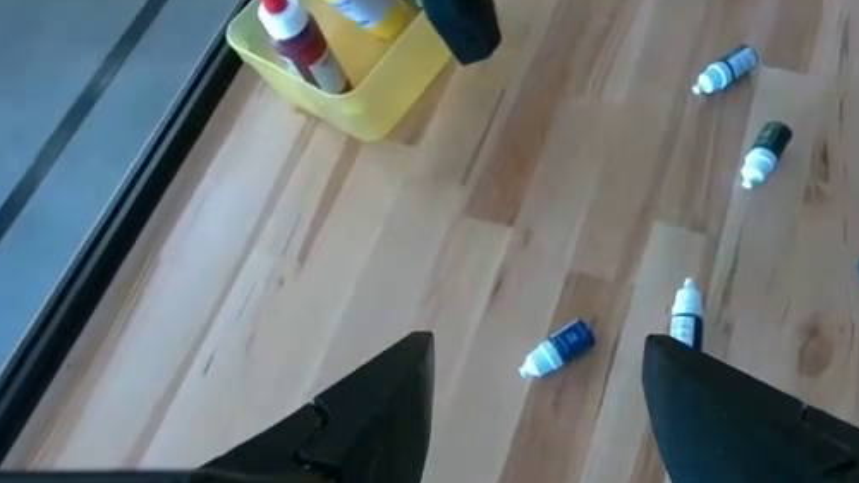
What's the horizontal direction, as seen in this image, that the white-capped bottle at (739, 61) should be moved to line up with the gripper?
Left

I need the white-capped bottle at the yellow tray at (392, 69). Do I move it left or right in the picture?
Left

